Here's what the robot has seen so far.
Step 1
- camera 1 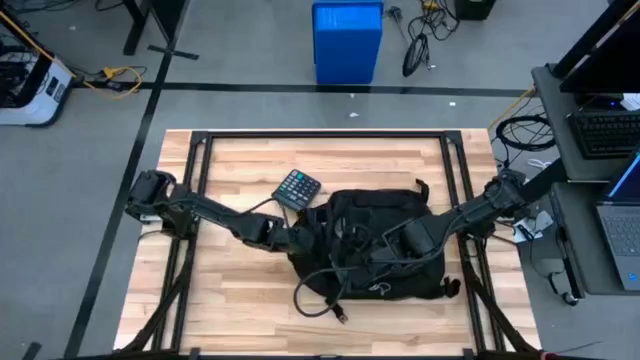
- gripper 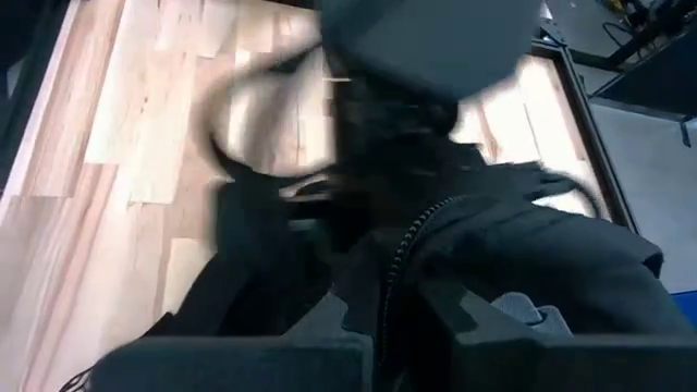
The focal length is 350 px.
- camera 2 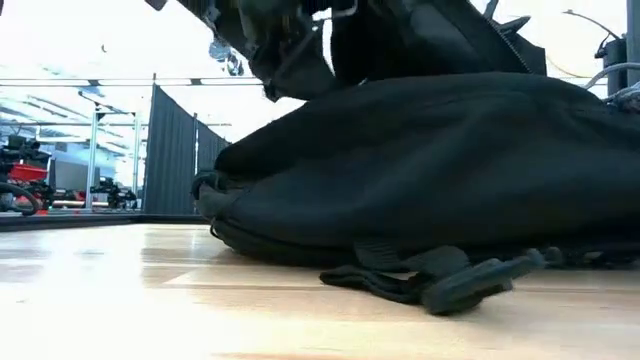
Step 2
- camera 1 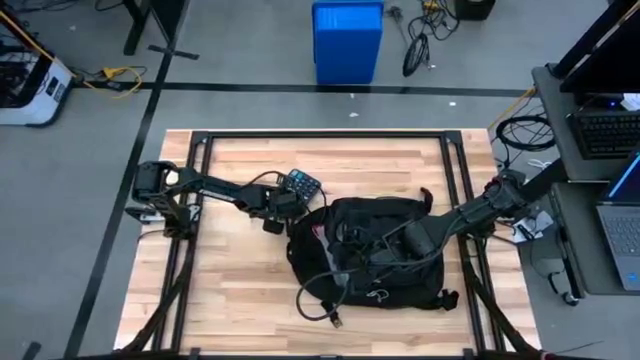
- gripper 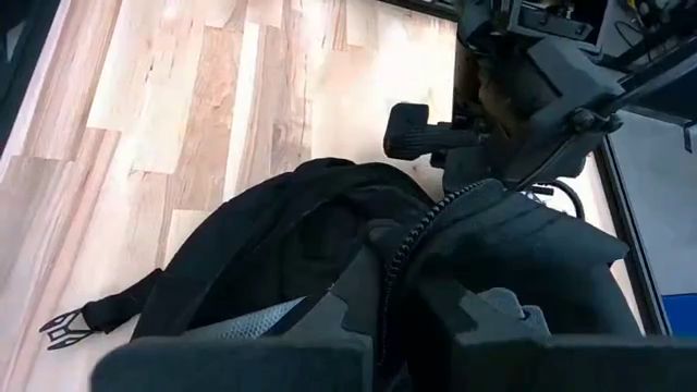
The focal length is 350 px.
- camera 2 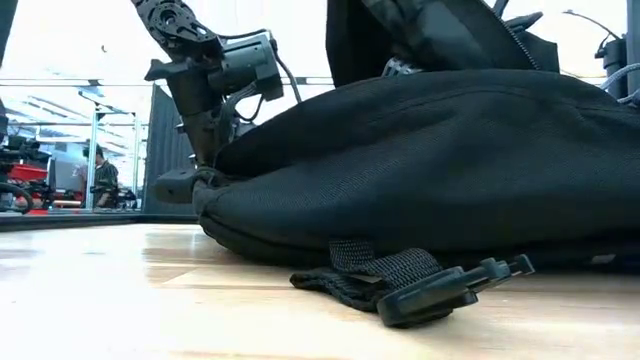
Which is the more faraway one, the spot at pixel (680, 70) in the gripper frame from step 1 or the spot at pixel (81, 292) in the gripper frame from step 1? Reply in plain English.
For the spot at pixel (680, 70) in the gripper frame from step 1 versus the spot at pixel (81, 292) in the gripper frame from step 1, the deeper object is the spot at pixel (680, 70) in the gripper frame from step 1.
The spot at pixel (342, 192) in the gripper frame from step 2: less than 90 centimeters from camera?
yes
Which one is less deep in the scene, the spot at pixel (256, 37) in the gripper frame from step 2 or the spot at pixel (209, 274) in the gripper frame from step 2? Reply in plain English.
Comparing the spot at pixel (256, 37) in the gripper frame from step 2 and the spot at pixel (209, 274) in the gripper frame from step 2, the smaller distance from the camera belongs to the spot at pixel (209, 274) in the gripper frame from step 2.
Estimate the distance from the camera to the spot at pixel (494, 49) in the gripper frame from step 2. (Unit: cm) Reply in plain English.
The range from the camera to the spot at pixel (494, 49) in the gripper frame from step 2 is 24.7 centimeters.
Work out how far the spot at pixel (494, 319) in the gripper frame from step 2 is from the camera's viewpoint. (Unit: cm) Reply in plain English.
The spot at pixel (494, 319) in the gripper frame from step 2 sits 6.3 centimeters from the camera.
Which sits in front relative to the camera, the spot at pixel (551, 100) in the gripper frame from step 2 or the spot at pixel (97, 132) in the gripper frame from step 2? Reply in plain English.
Between the spot at pixel (551, 100) in the gripper frame from step 2 and the spot at pixel (97, 132) in the gripper frame from step 2, the one that comes first in depth is the spot at pixel (551, 100) in the gripper frame from step 2.
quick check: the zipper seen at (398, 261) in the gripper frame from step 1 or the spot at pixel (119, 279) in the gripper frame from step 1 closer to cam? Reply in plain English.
Of the zipper seen at (398, 261) in the gripper frame from step 1 and the spot at pixel (119, 279) in the gripper frame from step 1, the one in front from the camera's view is the zipper seen at (398, 261) in the gripper frame from step 1.
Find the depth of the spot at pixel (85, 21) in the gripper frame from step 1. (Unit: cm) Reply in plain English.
Seen from the camera, the spot at pixel (85, 21) in the gripper frame from step 1 lies at a depth of 39.7 centimeters.
